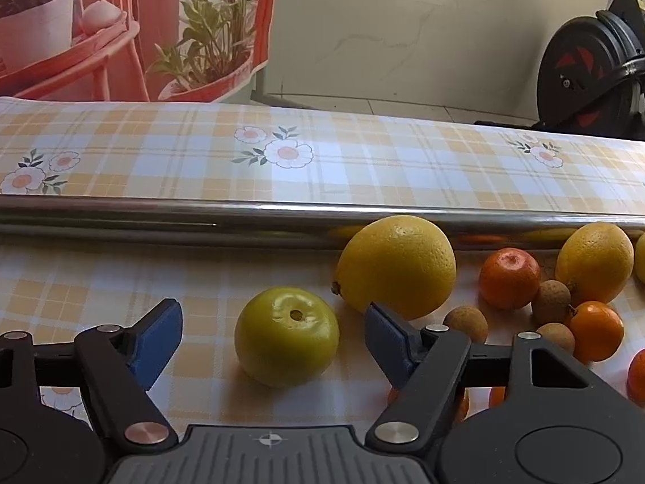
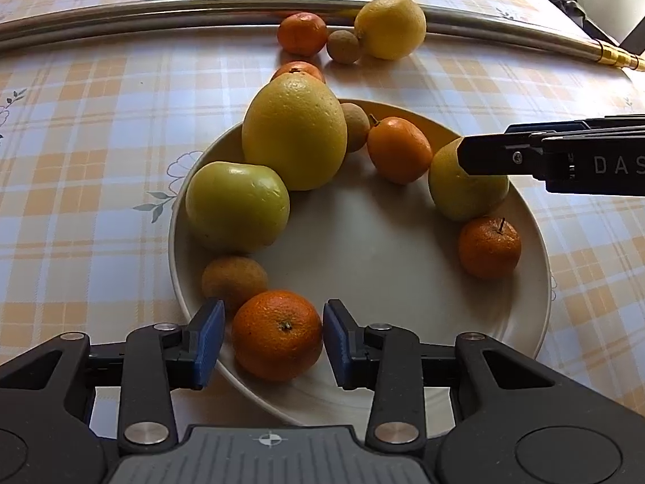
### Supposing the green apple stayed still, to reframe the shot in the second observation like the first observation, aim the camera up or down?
up

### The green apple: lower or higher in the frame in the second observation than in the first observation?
higher

